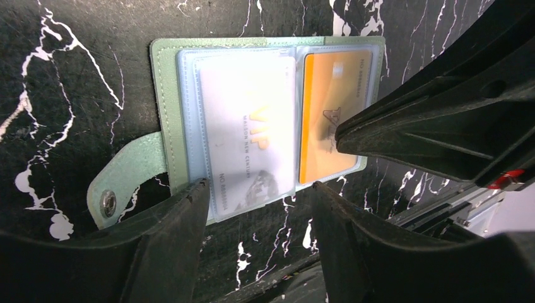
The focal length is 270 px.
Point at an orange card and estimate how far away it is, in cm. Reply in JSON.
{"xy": [322, 95], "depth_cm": 17.2}
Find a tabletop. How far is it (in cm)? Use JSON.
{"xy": [76, 63], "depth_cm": 10.6}
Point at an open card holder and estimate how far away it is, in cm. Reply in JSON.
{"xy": [165, 95], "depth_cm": 12.4}
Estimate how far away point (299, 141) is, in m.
0.175
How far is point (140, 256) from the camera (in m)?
0.067
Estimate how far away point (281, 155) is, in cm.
17.0
